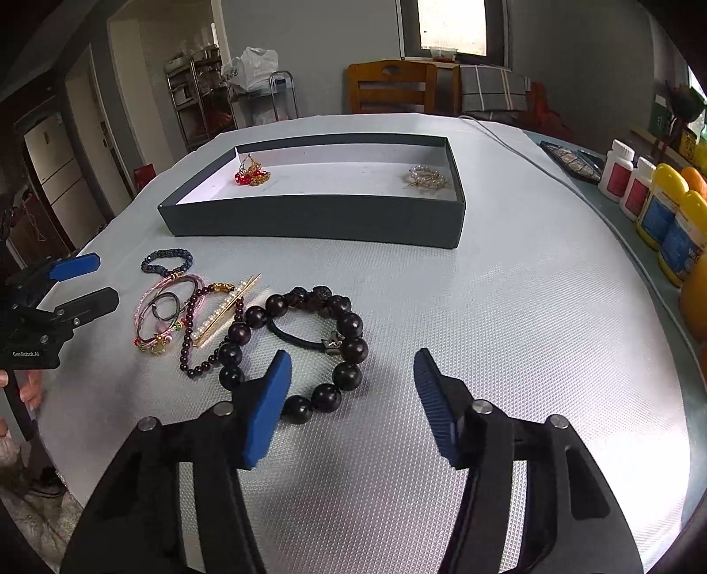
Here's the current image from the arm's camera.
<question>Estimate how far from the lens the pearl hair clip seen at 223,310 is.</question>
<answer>roughly 6.6 inches</answer>
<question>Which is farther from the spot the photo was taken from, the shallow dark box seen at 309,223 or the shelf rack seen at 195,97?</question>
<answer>the shelf rack</answer>
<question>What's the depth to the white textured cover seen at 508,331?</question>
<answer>roughly 5.6 inches</answer>
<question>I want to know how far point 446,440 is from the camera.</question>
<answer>roughly 2.7 inches</answer>
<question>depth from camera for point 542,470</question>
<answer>roughly 1.9 inches</answer>
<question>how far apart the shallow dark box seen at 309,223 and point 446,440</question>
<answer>roughly 7.0 inches</answer>
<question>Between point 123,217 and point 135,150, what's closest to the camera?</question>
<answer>point 123,217</answer>
